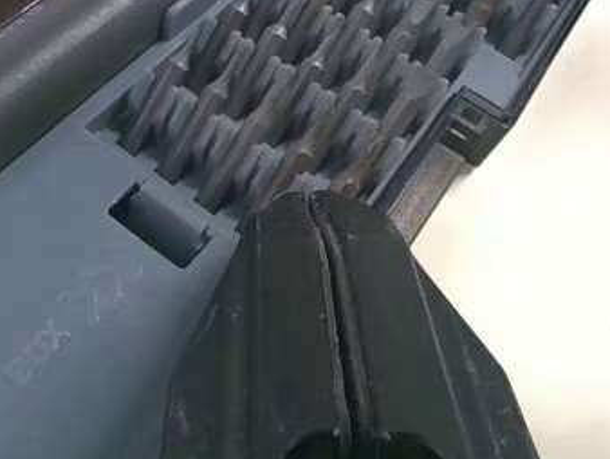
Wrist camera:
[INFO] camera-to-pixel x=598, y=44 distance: 6.6 in
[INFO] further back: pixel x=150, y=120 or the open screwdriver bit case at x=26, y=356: pixel x=150, y=120
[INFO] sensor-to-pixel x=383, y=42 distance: 5.2 in
